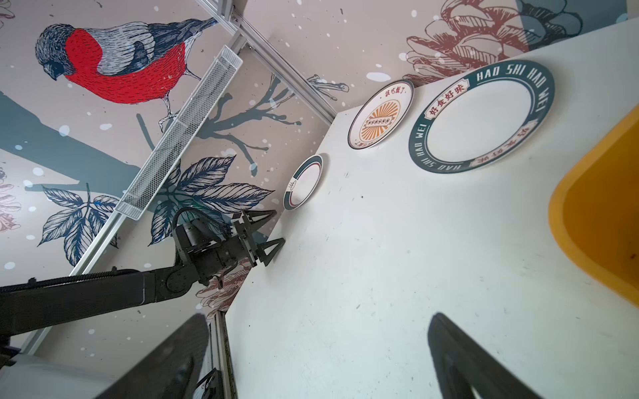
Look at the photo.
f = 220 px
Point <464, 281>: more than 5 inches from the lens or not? Yep.
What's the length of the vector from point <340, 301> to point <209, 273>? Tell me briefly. Close to 11.6 inches.
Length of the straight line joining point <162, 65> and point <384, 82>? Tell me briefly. 22.7 inches
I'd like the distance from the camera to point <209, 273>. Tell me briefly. 19.0 inches or so.
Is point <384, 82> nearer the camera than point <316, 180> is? Yep.
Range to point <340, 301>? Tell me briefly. Close to 14.3 inches.
